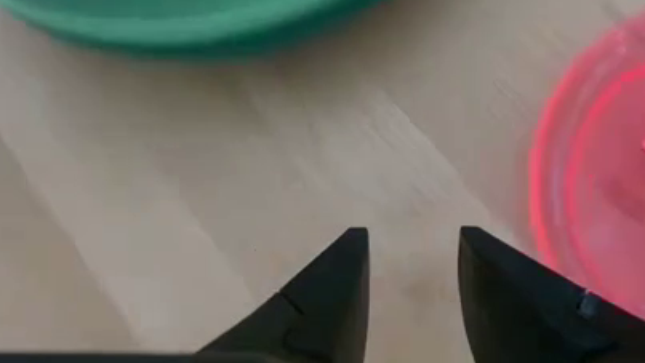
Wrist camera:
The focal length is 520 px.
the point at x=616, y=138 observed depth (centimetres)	19.5
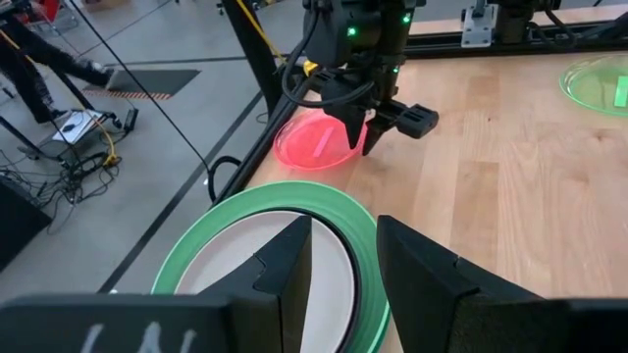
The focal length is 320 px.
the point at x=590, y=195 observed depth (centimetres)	35.5
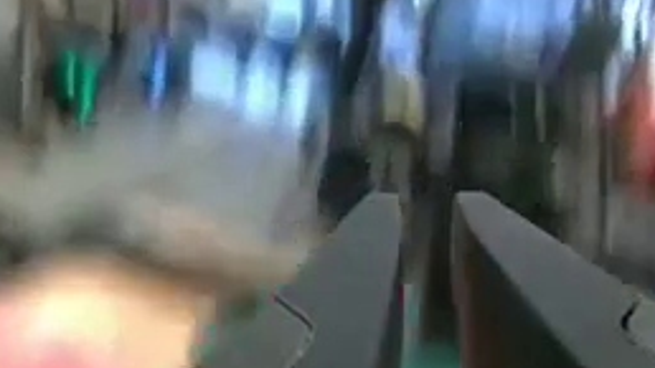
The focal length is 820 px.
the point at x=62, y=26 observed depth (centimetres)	426.3
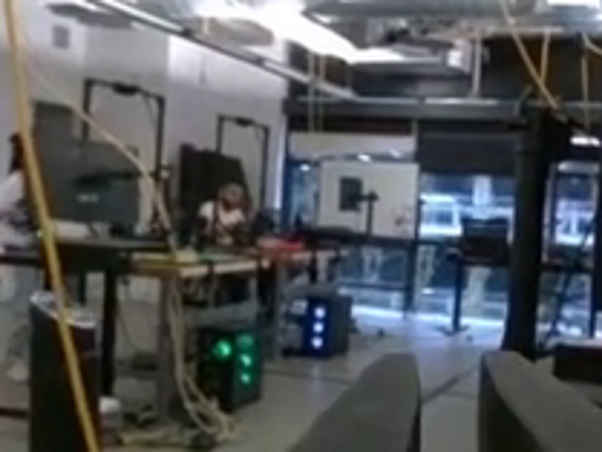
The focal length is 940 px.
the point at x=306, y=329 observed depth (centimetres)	591.6
